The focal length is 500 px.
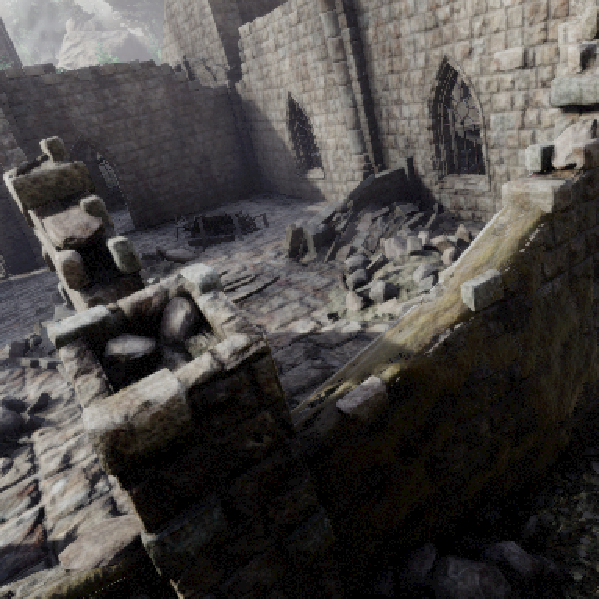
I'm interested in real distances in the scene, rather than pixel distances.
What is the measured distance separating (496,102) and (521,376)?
7400 mm

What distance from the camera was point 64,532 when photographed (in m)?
6.50

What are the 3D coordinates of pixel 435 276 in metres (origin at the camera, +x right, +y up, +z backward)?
(2.71, 0.47, -9.56)

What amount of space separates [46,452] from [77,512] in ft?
6.54

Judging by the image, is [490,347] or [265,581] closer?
[265,581]

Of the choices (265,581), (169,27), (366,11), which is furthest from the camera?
(169,27)

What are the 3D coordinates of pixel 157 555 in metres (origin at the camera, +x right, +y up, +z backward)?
(-1.04, -1.94, -3.98)

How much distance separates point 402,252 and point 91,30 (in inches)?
3373

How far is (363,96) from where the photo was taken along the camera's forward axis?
587 inches

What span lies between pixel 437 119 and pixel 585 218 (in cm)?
768

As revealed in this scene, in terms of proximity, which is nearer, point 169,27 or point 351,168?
point 351,168

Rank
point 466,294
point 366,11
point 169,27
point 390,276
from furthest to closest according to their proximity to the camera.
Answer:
point 169,27
point 366,11
point 390,276
point 466,294

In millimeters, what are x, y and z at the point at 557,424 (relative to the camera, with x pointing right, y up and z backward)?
(3878, -1873, -7054)

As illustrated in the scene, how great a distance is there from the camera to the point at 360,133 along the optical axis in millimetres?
15588

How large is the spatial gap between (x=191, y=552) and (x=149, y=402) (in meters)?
1.37

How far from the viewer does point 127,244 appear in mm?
5465

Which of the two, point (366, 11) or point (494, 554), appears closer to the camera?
point (494, 554)

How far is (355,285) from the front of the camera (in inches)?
407

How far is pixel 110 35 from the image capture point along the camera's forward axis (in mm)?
75989

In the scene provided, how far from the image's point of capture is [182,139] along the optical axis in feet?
75.4

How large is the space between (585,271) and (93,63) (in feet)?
270

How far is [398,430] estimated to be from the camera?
547cm

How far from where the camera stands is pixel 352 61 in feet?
47.8
